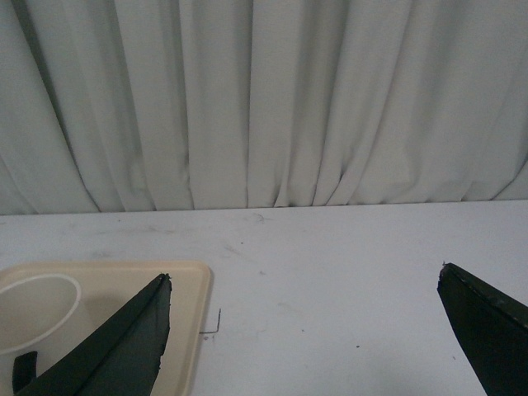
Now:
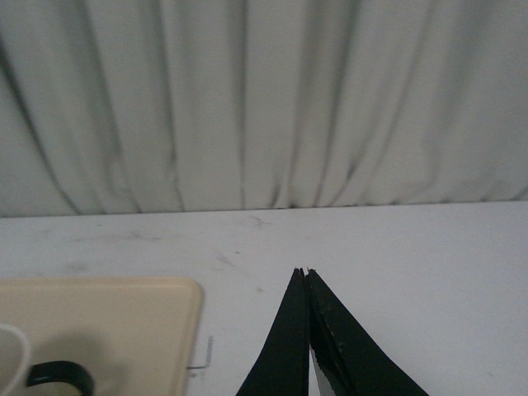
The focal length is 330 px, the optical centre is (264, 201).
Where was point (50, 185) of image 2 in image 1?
[78, 184]
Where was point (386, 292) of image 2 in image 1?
[372, 275]
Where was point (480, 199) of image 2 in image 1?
[461, 199]
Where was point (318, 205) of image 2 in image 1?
[314, 203]
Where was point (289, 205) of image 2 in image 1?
[288, 204]
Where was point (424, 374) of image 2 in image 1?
[402, 338]
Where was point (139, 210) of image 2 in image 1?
[155, 208]
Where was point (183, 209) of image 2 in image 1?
[194, 207]
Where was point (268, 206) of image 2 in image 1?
[269, 205]
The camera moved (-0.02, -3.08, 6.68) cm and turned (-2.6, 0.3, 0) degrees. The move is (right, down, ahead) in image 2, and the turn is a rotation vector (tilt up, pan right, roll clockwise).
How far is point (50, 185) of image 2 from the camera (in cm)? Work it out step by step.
Match in image 1: (78, 184)
Lens distortion: small
Without the rotation = (78, 184) rotated by (2.6, -0.3, 0) degrees = (75, 169)
Parallax in x = 75 − 50 = 25 px
Pixels from centre = 75 − 264 = -189 px
Depth = (focal length × move right − pixels from centre × move ahead) / parallax = (330 × (-0.02) − (-189) × 6.68) / 25 = (-6.6 − (-1262.52)) / 25 = 1255.92 / 25 = 50.2 cm
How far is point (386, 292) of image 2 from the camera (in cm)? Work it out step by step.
Match in image 1: (372, 275)
Lens distortion: small
Without the rotation = (372, 275) rotated by (2.6, -0.3, 0) degrees = (369, 259)
Parallax in y = 259 − 292 = -33 px
Pixels from centre = 259 − 201 = 58 px
Depth = (focal length × move down − pixels from centre × move ahead) / parallax = (330 × (-3.08) − 58 × 6.68) / (-33) = (-1016.4 − 387.44) / (-33) = -1403.84 / (-33) = 42.5 cm
